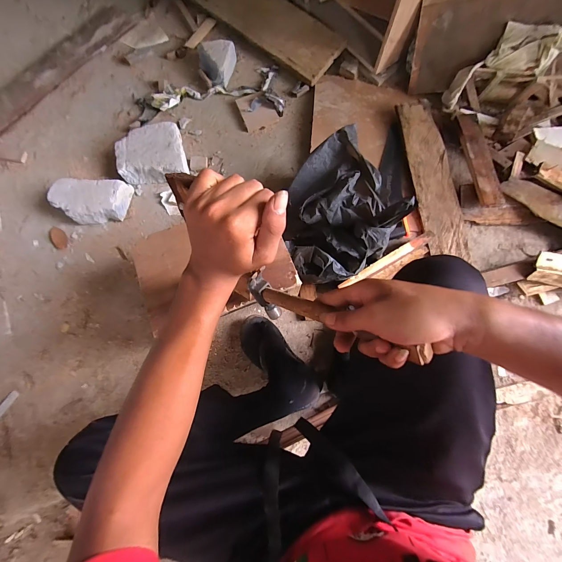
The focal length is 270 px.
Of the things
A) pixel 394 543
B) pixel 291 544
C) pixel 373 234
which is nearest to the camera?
pixel 394 543

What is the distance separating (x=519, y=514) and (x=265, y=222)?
1.028 m

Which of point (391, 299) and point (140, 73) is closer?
point (391, 299)

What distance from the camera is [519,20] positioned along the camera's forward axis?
0.756 metres

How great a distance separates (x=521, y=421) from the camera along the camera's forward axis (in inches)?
29.54

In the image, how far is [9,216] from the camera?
84.7 centimetres

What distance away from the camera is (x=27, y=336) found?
29.85 inches

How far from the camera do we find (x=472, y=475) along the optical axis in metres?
0.376

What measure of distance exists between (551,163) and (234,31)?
44.43 inches

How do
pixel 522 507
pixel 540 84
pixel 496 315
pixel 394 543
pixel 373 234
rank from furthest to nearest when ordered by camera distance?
1. pixel 540 84
2. pixel 522 507
3. pixel 373 234
4. pixel 394 543
5. pixel 496 315

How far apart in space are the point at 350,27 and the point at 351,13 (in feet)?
0.120

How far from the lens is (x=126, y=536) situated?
0.231 meters

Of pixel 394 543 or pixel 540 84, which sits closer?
pixel 394 543

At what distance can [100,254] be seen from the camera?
81.7 centimetres

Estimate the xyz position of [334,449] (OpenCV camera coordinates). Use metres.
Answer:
(0.082, 0.259, 0.416)

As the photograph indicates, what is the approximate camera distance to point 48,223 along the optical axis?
83.5 cm

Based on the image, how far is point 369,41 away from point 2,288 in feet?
4.705

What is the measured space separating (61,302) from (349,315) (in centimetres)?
87.3

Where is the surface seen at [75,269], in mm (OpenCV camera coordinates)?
(-609, -35, 804)

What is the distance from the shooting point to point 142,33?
3.281ft

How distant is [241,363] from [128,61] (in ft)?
3.738

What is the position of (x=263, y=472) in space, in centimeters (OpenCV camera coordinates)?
(-2.7, 30.0, 42.5)

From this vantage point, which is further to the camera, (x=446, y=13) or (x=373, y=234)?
(x=446, y=13)
